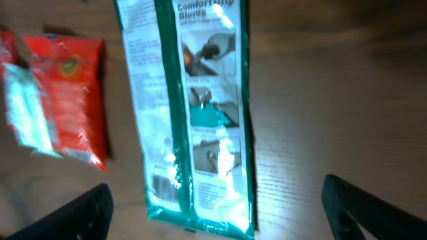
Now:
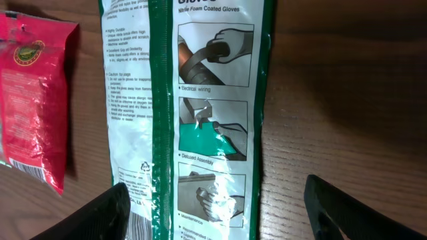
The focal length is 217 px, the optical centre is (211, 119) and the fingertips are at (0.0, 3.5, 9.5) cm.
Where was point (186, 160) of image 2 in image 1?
[197, 132]
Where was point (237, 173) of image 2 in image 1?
[234, 136]
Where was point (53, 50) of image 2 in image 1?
[87, 61]
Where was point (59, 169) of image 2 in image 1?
[102, 152]
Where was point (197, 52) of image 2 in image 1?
[196, 53]
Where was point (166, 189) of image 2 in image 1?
[185, 155]
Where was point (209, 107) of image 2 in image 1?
[209, 93]
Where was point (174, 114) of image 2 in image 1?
[185, 100]
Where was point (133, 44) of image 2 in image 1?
[148, 51]
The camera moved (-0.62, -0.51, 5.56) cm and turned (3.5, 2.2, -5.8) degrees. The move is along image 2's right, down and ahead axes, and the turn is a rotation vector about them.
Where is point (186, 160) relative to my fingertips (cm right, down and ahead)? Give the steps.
Match in image 1: (197, 132)
Lens distortion: small
Corrected for the turn = (197, 132) rotated by (-3.5, -2.2, 5.8) degrees = (187, 143)
Parallax in y = 143 − 160 = -17 px
Pixels from centre = 143 − 119 = 24 px
Depth = (focal length × move down − pixels from centre × move ahead) / parallax = (217 × (-0.51) − 24 × 5.56) / (-17) = (-110.67 − 133.44) / (-17) = -244.11 / (-17) = 14.4 cm
Right of the camera = (x − centre x) × depth / focal length = (186 − 211) × 14.4 / 217 = -1.7 cm
Down from the camera = (y − centre y) × depth / focal length = (160 − 119) × 14.4 / 217 = 2.7 cm
Offset = (right, down, depth) − fingertips = (-1.7, 2.7, 14.4) − (0.0, 3.5, 9.5) = (-1.7, -0.8, 4.9) cm
Would the fingertips close on that exact spot? no
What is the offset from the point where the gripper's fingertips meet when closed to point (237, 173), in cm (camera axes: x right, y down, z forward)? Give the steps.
Match in image 1: (234, 136)
Lens distortion: small
Corrected for the turn = (234, 136) rotated by (-3.5, -2.2, 5.8) degrees = (223, 151)
Parallax in y = 151 − 173 = -22 px
Pixels from centre = 151 − 119 = 32 px
Depth = (focal length × move down − pixels from centre × move ahead) / parallax = (217 × (-0.51) − 32 × 5.56) / (-22) = (-110.67 − 177.92) / (-22) = -288.59 / (-22) = 13.1 cm
Right of the camera = (x − centre x) × depth / focal length = (237 − 211) × 13.1 / 217 = 1.6 cm
Down from the camera = (y − centre y) × depth / focal length = (173 − 119) × 13.1 / 217 = 3.3 cm
Offset = (right, down, depth) − fingertips = (1.6, 3.3, 13.1) − (0.0, 3.5, 9.5) = (1.6, -0.2, 3.6) cm
Would the fingertips close on that exact spot? no
